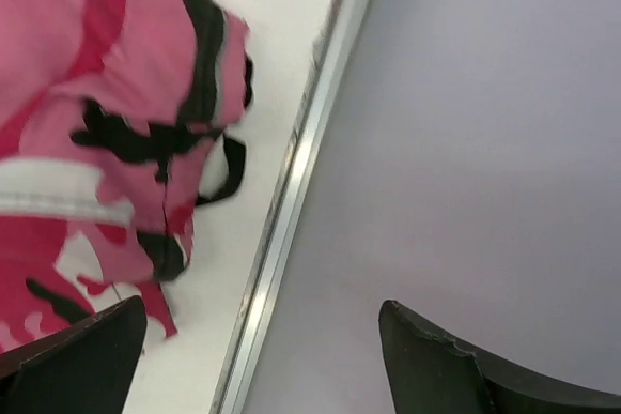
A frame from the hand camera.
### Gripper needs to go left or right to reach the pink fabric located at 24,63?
Easy: left.

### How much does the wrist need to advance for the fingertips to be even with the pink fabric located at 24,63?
Roughly 13.1 cm ahead of the tips.

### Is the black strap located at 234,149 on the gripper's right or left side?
Left, I think.

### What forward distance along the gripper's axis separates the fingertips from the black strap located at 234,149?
13.6 cm more.

